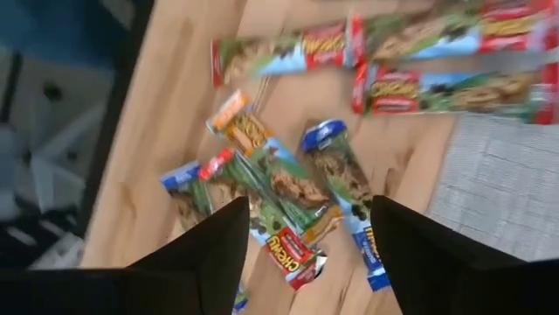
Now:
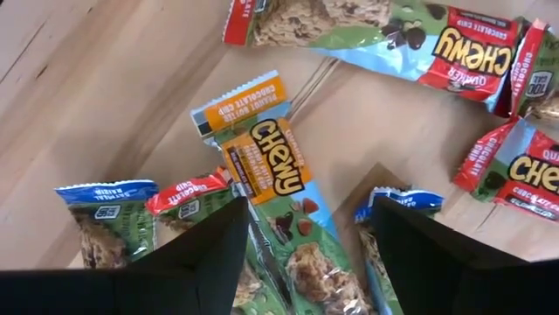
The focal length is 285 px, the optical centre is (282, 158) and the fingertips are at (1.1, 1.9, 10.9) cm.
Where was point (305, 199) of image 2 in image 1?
[269, 147]
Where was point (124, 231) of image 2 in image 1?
[192, 193]
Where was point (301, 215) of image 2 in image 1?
[270, 155]
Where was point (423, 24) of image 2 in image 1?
[291, 41]
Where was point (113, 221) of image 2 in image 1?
[187, 190]
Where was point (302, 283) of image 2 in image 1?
[281, 191]
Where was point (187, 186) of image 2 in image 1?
[214, 161]
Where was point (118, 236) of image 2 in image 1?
[190, 196]
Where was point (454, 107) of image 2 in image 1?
[338, 73]
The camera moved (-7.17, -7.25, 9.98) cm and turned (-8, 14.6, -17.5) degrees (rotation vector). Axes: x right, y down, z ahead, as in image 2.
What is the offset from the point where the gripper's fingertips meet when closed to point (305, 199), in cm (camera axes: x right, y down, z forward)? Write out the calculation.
In image 1: (269, 147)
Lens distortion: small
Corrected for the turn = (269, 147) rotated by (8, -14.6, 17.5) degrees = (205, 91)
Shift in y = 91 - 199 = -108 px
Pixels from centre = 91 - 158 = -67 px
Depth = (focal length × move down - pixels from centre × move ahead) / shift = (285 × (-7.25) - (-67) × 9.98) / (-108) = (-2066.25 - (-668.66)) / (-108) = -1397.59 / (-108) = 12.9 cm
Right of the camera = (x - centre x) × depth / focal length = (305 - 282) × 12.9 / 285 = 1.0 cm
Down from the camera = (y - centre y) × depth / focal length = (199 - 158) × 12.9 / 285 = 1.9 cm
Offset = (right, down, depth) - fingertips = (1.0, 1.9, 12.9) - (1.1, 1.9, 10.9) = (-0.1, 0.0, 2.0) cm
Between the fingers? no
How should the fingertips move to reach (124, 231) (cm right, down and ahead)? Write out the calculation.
In image 1: (192, 193)
Lens distortion: small
Corrected for the turn = (192, 193) rotated by (8, -14.6, 17.5) degrees = (103, 111)
Shift in y = 111 - 231 = -120 px
Pixels from centre = 111 - 158 = -47 px
Depth = (focal length × move down - pixels from centre × move ahead) / shift = (285 × (-7.25) - (-47) × 9.98) / (-120) = (-2066.25 - (-469.06)) / (-120) = -1597.19 / (-120) = 13.3 cm
Right of the camera = (x - centre x) × depth / focal length = (124 - 282) × 13.3 / 285 = -7.4 cm
Down from the camera = (y - centre y) × depth / focal length = (231 - 158) × 13.3 / 285 = 3.4 cm
Offset = (right, down, depth) - fingertips = (-7.4, 3.4, 13.3) - (1.1, 1.9, 10.9) = (-8.5, 1.5, 2.4) cm
Between the fingers? no
